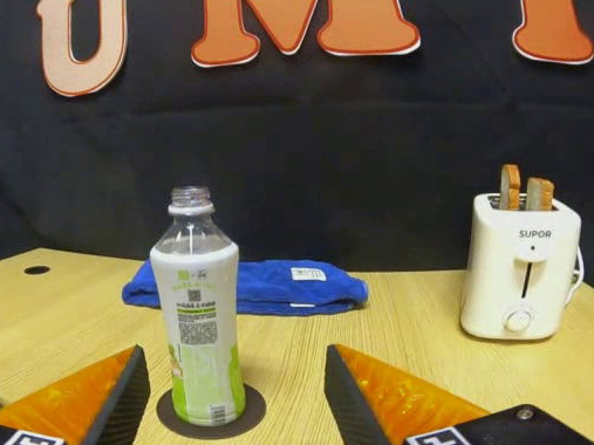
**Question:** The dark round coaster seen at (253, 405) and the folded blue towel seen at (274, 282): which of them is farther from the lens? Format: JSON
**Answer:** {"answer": "folded blue towel"}

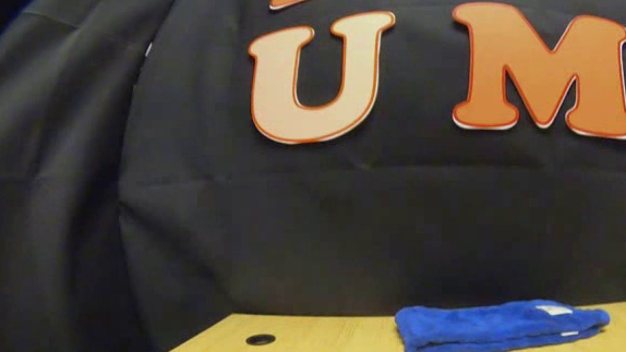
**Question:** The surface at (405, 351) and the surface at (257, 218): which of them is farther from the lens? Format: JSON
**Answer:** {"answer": "surface at (257, 218)"}

